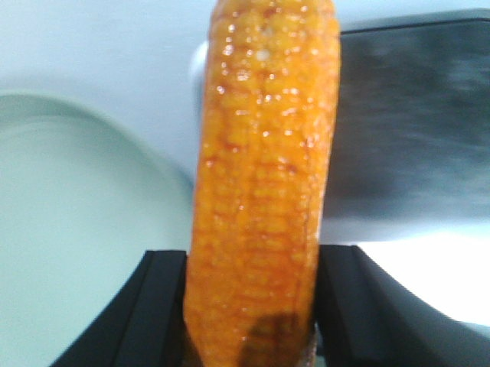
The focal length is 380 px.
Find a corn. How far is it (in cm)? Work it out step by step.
Location: (271, 92)
Opposite edges: (197, 177), (324, 188)
Span in pixels = √((324 − 197)² + (188 − 177)²) = 127 px
Actual span ≈ 3.2 cm
Distance from the camera = focal length × actual span ÷ span in pixels = 380 × 3.2 ÷ 127 = 9.6 cm
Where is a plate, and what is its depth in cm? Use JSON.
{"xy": [89, 199], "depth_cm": 21.8}
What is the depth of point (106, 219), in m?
0.218
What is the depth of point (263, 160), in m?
0.087
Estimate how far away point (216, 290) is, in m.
0.089
